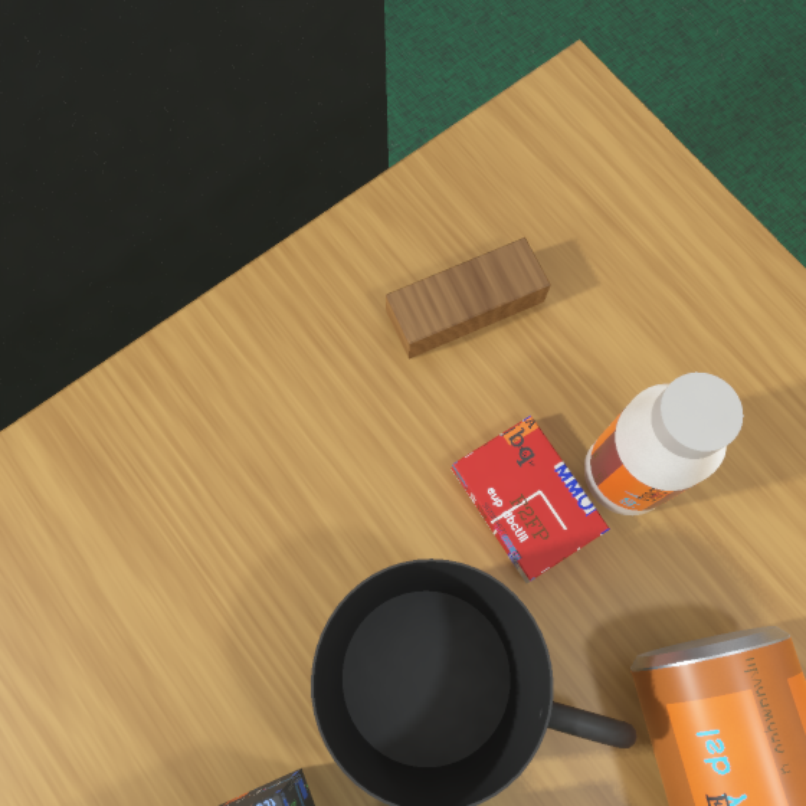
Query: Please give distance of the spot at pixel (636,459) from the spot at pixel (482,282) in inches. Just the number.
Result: 5.0
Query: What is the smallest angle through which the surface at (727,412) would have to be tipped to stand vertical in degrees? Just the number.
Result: 90
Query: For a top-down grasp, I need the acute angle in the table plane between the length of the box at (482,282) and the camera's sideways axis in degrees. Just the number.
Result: 24
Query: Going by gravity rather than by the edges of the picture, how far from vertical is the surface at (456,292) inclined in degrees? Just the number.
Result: 90
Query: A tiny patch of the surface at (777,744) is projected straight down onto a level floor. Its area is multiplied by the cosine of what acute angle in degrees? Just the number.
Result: 7
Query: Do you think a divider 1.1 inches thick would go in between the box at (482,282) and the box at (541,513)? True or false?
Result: true
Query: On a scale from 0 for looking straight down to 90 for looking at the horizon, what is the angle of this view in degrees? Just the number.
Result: 16
